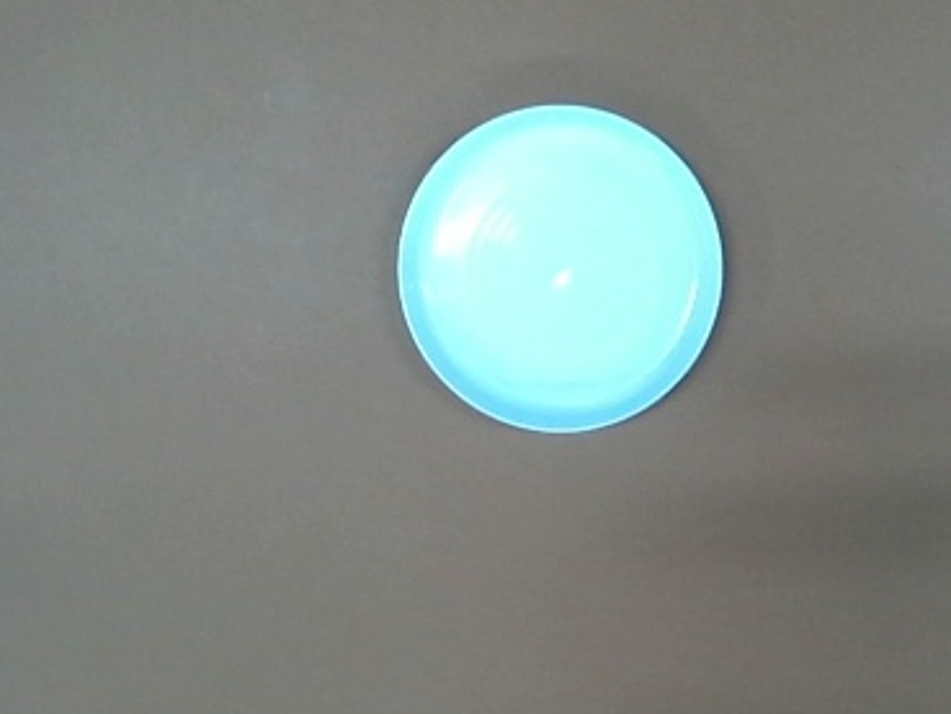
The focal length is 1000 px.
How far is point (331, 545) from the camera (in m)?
0.608
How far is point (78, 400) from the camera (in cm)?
59.6
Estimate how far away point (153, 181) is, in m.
0.581
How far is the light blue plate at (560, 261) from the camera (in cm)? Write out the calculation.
Physical span ≈ 18.6 cm
Opposite edges: (561, 106), (561, 431)
Span in pixels = 431 − 106 = 325 px
Distance from the camera = focal length × physical span / span in pixels = 1000 × 18.6 / 325 = 57.2 cm
